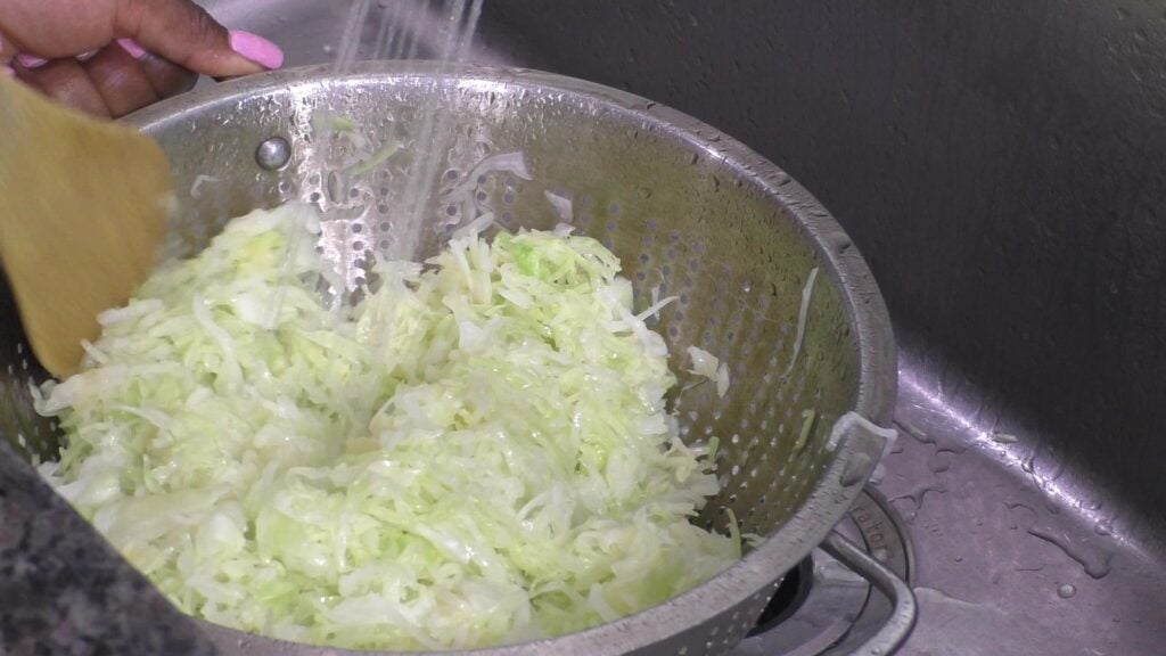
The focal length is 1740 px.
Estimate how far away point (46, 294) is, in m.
0.540
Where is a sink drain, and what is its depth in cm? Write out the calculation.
Position in the image: (834, 591)
Opposite edges: (773, 654), (902, 521)
Span in the image = √((902 - 773)² + (654 - 521)²) = 185 px
True span ≈ 6.3 cm
Distance from the camera = focal length · true span / span in the image = 1740 · 6.3 / 185 = 59.3 cm
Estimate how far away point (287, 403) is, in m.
0.562
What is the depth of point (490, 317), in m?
0.589
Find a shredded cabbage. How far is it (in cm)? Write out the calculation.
Position in the image: (388, 445)
Opposite edges: (39, 410), (715, 480)
Span in the image = √((715 - 39)² + (480 - 410)²) = 680 px
True span ≈ 21.4 cm
Distance from the camera = focal length · true span / span in the image = 1740 · 21.4 / 680 = 54.8 cm
